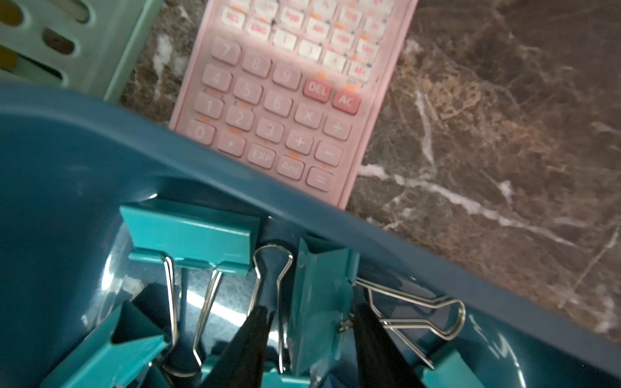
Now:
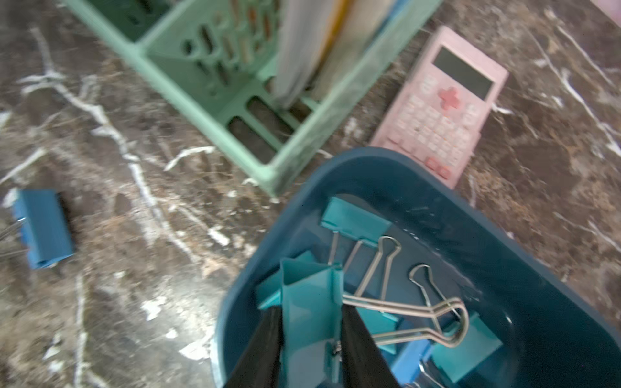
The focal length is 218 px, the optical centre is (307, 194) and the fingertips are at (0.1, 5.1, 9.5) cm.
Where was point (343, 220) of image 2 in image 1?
[173, 241]
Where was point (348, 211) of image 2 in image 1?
[171, 226]
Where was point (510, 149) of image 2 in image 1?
[496, 16]
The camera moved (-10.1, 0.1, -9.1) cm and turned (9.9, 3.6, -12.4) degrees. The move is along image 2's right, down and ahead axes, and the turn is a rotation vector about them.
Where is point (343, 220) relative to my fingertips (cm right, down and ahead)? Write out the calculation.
Same point in image 1: (173, 241)
Lens distortion: small
Corrected for the turn = (173, 241) rotated by (-9.9, -3.6, 12.4) degrees = (135, 250)
Disparity in x = 135 - 343 = -208 px
Pixels from centre = 135 - 307 = -172 px
Depth = (focal length * move right - pixels from centre * move ahead) / disparity = (218 * (-10.1) - (-172) * (-9.1)) / (-208) = (-2201.8 - 1565.2) / (-208) = -3767 / (-208) = 18.1 cm
Right of the camera ~ 3.0 cm
Down from the camera ~ 2.0 cm
Offset = (right, down, depth) - fingertips = (3.0, 2.0, 18.1) - (0.1, 5.1, 9.5) = (2.9, -3.1, 8.6) cm
Would closing now pinch that exact spot? no
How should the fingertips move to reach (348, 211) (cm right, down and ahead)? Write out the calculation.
Same point in image 1: (171, 226)
Lens distortion: small
Corrected for the turn = (171, 226) rotated by (-9.9, -3.6, 12.4) degrees = (138, 233)
Disparity in x = 138 - 348 = -210 px
Pixels from centre = 138 - 307 = -169 px
Depth = (focal length * move right - pixels from centre * move ahead) / disparity = (218 * (-10.1) - (-169) * (-9.1)) / (-210) = (-2201.8 - 1537.9) / (-210) = -3739.7 / (-210) = 17.8 cm
Right of the camera = (x - centre x) * depth / focal length = (348 - 307) * 17.8 / 218 = 3.3 cm
Down from the camera = (y - centre y) * depth / focal length = (211 - 194) * 17.8 / 218 = 1.4 cm
Offset = (right, down, depth) - fingertips = (3.3, 1.4, 17.8) - (0.1, 5.1, 9.5) = (3.2, -3.7, 8.3) cm
Would closing now pinch that exact spot? no
